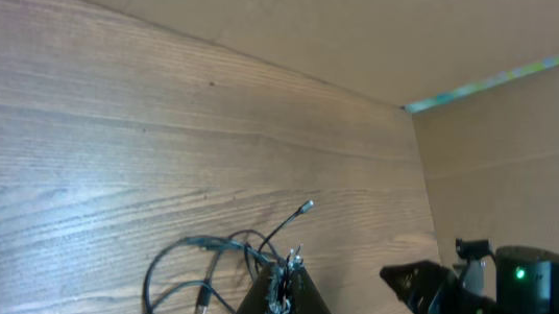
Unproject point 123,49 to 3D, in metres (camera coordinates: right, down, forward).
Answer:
(-0.219, -0.152, 0.482)

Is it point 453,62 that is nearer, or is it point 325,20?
point 325,20

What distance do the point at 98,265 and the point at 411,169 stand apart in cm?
85.1

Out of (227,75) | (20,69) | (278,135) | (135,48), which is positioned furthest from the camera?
(278,135)

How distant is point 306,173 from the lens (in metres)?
0.677

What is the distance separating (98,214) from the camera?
41.0cm

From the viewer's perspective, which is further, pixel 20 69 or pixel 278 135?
pixel 278 135

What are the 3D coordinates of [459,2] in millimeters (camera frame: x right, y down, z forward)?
(302, -259, 557)

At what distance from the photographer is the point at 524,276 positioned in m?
0.335

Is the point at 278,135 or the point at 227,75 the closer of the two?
the point at 227,75

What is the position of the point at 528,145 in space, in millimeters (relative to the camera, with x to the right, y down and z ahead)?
(645, -30, 855)

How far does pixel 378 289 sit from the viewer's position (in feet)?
2.437

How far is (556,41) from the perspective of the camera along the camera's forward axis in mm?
718

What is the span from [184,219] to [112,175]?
0.112 meters

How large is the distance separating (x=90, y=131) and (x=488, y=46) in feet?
2.523

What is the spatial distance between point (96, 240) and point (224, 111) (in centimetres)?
27.6

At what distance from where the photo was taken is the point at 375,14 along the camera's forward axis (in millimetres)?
566

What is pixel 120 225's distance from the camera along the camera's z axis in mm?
422

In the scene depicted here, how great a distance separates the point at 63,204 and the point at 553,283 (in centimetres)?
52.6

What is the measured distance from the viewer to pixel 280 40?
0.610 meters

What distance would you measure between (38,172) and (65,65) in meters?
0.139

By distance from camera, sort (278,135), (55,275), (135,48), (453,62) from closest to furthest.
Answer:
1. (55,275)
2. (135,48)
3. (278,135)
4. (453,62)

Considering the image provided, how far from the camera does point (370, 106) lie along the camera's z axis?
915 mm
